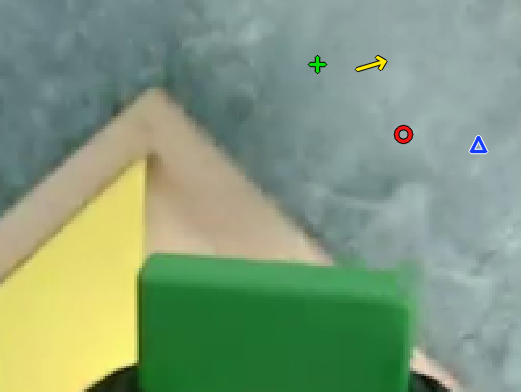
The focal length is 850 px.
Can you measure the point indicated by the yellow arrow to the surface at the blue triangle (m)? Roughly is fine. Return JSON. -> {"estimate_m": 0.03}
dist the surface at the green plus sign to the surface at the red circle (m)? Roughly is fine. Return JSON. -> {"estimate_m": 0.03}
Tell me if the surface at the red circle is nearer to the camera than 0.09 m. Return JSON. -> {"estimate": false}
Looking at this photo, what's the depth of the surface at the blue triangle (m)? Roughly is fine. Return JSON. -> {"estimate_m": 0.20}
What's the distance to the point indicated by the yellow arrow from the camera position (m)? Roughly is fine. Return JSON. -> {"estimate_m": 0.21}
